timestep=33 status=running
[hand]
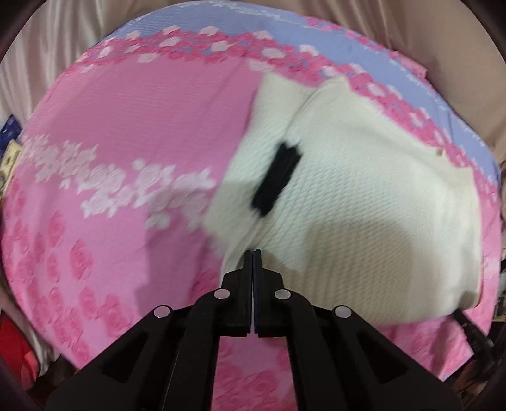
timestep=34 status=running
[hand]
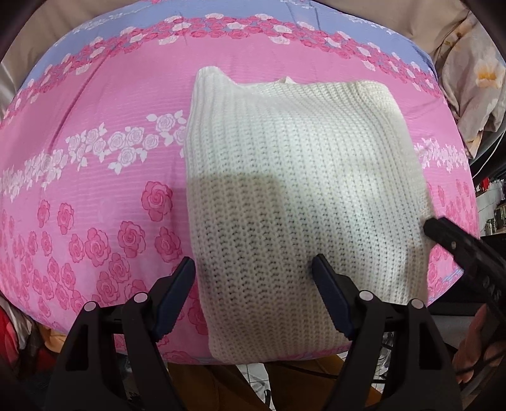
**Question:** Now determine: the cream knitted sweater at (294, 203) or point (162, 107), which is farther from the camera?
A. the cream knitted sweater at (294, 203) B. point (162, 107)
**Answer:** B.

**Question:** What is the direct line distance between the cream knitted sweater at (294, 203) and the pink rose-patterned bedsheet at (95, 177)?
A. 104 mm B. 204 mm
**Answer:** B.

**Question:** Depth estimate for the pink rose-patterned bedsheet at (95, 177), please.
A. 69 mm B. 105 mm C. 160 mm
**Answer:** C.

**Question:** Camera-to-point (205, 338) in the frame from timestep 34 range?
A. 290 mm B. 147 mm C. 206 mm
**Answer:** B.

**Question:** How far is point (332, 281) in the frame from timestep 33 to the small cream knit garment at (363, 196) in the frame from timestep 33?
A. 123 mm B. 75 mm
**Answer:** B.

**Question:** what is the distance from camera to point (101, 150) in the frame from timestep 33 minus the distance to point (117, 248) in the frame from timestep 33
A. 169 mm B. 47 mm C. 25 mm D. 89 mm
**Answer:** C.

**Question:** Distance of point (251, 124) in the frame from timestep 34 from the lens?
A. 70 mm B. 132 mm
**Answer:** B.

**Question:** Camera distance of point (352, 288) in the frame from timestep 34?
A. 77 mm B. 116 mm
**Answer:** A.

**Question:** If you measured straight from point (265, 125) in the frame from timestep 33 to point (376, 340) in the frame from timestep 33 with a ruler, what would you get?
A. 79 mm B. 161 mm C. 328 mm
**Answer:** B.

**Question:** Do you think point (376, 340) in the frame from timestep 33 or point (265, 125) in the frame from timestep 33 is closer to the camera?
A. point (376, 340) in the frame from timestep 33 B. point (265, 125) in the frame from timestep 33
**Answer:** A.

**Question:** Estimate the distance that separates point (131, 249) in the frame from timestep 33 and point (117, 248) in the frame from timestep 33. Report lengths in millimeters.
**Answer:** 15 mm.

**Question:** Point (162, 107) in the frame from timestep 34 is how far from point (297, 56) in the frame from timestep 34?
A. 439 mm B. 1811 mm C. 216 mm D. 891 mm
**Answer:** C.

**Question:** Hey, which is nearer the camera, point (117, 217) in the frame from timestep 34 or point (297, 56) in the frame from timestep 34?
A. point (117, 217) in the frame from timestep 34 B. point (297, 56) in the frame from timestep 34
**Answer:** A.

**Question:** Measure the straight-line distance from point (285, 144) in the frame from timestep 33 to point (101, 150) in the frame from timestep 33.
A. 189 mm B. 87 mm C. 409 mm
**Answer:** A.

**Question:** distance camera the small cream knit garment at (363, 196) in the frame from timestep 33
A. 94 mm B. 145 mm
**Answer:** B.

